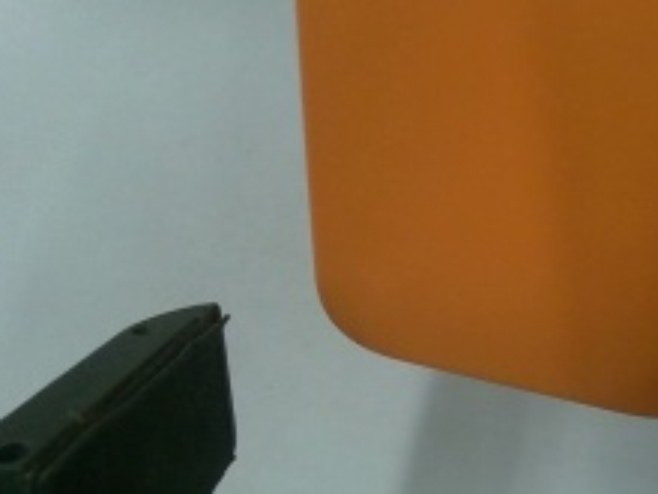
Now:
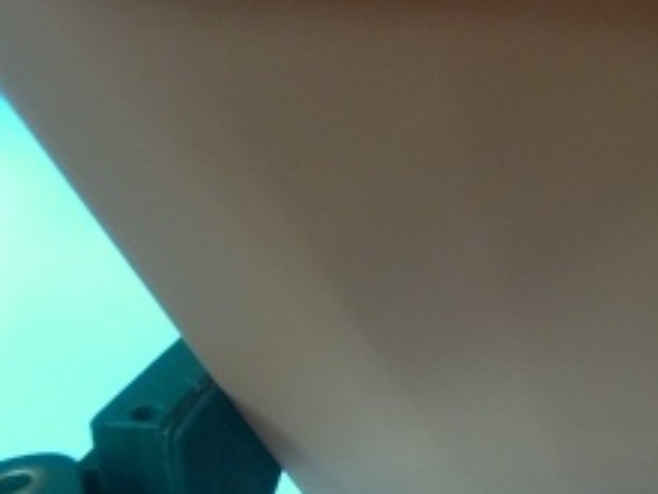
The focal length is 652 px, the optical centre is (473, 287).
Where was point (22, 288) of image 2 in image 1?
[159, 67]
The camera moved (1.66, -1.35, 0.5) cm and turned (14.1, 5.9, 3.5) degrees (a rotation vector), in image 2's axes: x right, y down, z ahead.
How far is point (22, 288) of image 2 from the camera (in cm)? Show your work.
Match in image 1: (159, 67)
Lens distortion: small
With the camera's turn undone = (159, 67) rotated by (-14.1, -5.9, -3.5) degrees = (81, 249)
Shift in x = 81 - 22 = 59 px
Pixels from centre = 81 - 473 = -392 px
Depth = (focal length × move right - pixels from centre × move ahead) / shift = (652 × 1.66 - (-392) × 0.5) / 59 = (1082.32 - (-196)) / 59 = 1278.32 / 59 = 21.7 cm
